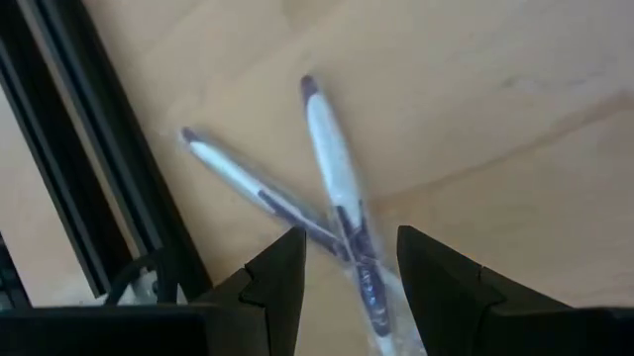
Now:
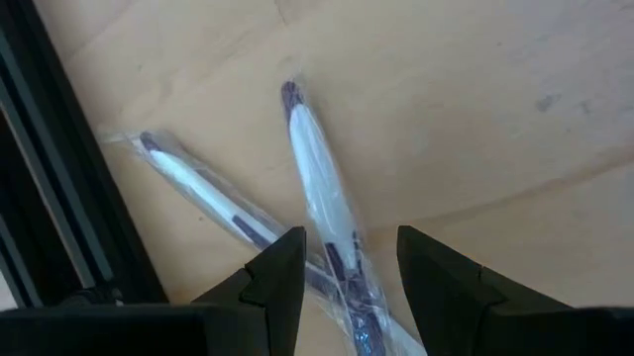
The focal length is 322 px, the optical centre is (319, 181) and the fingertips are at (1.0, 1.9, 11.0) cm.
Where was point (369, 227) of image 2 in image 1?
[374, 194]
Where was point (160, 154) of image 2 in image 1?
[198, 144]
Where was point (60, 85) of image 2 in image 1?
[118, 92]
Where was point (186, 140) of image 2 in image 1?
[220, 132]
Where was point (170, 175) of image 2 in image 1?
[207, 161]
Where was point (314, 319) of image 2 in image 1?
[328, 279]
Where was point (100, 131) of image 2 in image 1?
[149, 128]
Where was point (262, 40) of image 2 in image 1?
[282, 44]
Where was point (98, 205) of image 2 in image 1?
[148, 188]
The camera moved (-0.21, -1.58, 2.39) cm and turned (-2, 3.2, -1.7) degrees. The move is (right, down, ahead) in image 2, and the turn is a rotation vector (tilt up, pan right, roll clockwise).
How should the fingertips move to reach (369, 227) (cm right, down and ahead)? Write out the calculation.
Same point in image 1: (374, 194)
Lens distortion: small
Corrected for the turn = (374, 194) rotated by (2, -3.2, 1.7) degrees = (355, 184)
Disparity in y = 184 − 227 = -43 px
Pixels from centre = 184 − 181 = 3 px
Depth = (focal length × move down − pixels from centre × move ahead) / disparity = (322 × (-1.58) − 3 × 2.39) / (-43) = (-508.76 − 7.17) / (-43) = -515.93 / (-43) = 12.0 cm
Right of the camera = (x − centre x) × depth / focal length = (369 − 319) × 12.0 / 322 = 1.9 cm
Down from the camera = (y − centre y) × depth / focal length = (227 − 181) × 12.0 / 322 = 1.7 cm
From the fingertips = (right, down, depth) − fingertips = (1.9, 1.7, 12.0) − (1.0, 1.9, 11.0) = (0.9, -0.2, 1.0) cm
Would closing now pinch that exact spot? maybe
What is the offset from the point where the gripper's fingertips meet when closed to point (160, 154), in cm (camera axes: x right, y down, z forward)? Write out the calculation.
Same point in image 1: (198, 144)
Lens distortion: small
Corrected for the turn = (198, 144) rotated by (2, -3.2, 1.7) degrees = (178, 128)
Disparity in y = 128 − 154 = -26 px
Pixels from centre = 128 − 181 = -53 px
Depth = (focal length × move down − pixels from centre × move ahead) / disparity = (322 × (-1.58) − (-53) × 2.39) / (-26) = (-508.76 − (-126.67)) / (-26) = -382.09 / (-26) = 14.7 cm
Right of the camera = (x − centre x) × depth / focal length = (160 − 319) × 14.7 / 322 = -7.3 cm
Down from the camera = (y − centre y) × depth / focal length = (154 − 181) × 14.7 / 322 = -1.2 cm
From the fingertips = (right, down, depth) − fingertips = (-7.3, -1.2, 14.7) − (1.0, 1.9, 11.0) = (-8.3, -3.1, 3.7) cm
Would closing now pinch that exact spot? no
